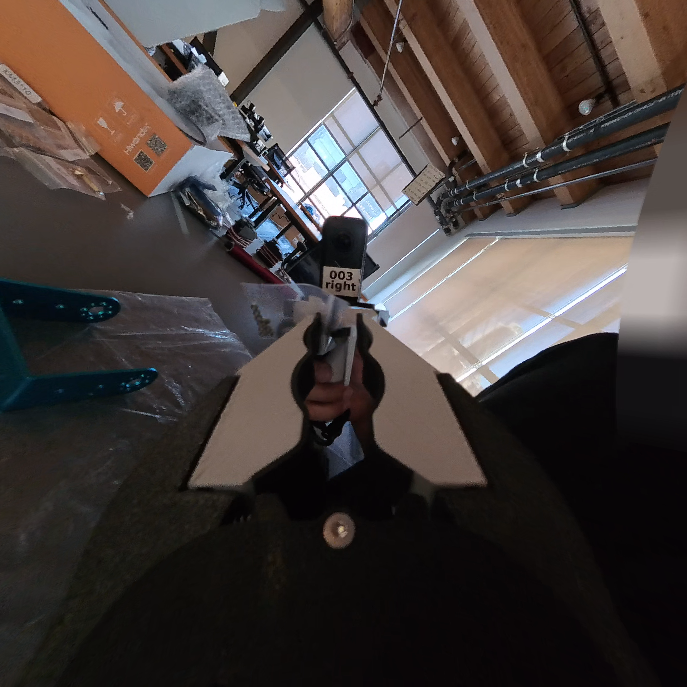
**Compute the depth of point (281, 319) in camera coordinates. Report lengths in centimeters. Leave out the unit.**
14.7

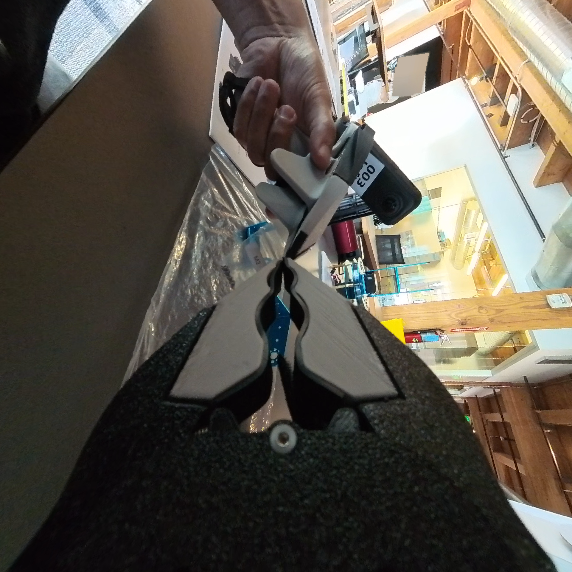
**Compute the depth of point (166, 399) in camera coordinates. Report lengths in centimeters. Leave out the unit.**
6.3

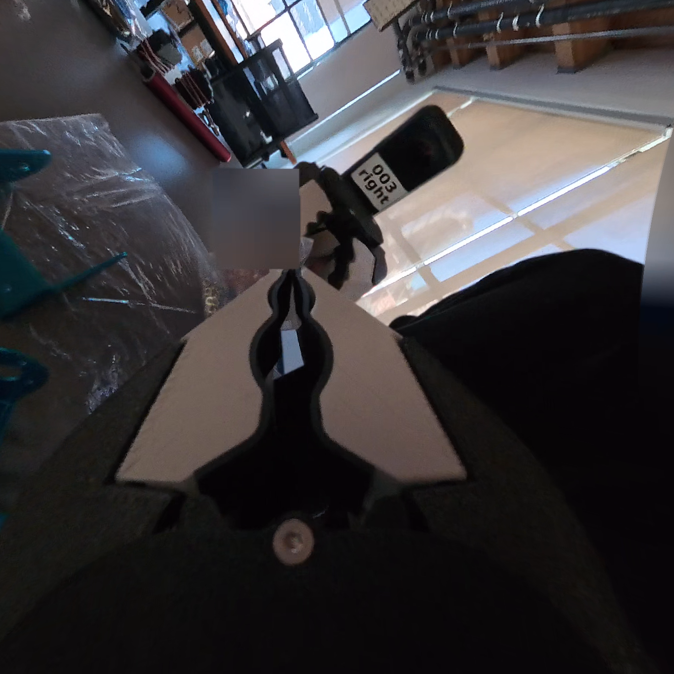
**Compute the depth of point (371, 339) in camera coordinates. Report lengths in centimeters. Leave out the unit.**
9.7

